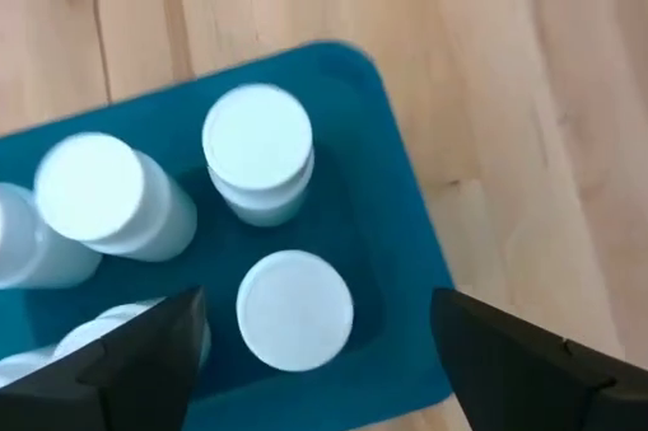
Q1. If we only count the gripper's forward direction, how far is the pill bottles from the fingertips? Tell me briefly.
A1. The pill bottles: 4.1cm.

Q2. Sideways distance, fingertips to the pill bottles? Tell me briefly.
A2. It's 1.8cm to the left.

